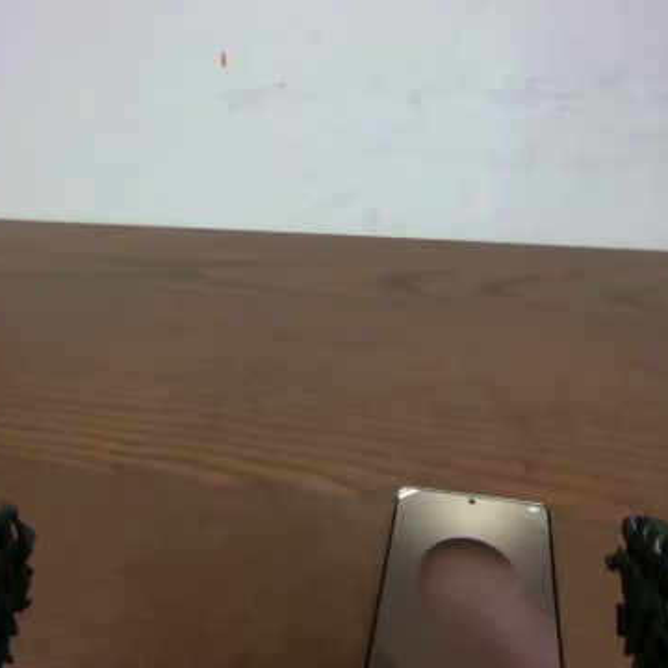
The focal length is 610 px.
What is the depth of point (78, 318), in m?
0.482
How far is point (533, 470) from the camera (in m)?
0.338
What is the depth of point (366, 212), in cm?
61.1
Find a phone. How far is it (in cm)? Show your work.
Pixel: (466, 615)
Endpoints: (383, 577), (553, 577)
Size in the image = 553 - 383 = 170 px
True size ~ 7.6 cm
Distance = focal length * true size / size in the image = 610 * 7.6 / 170 = 27.3 cm
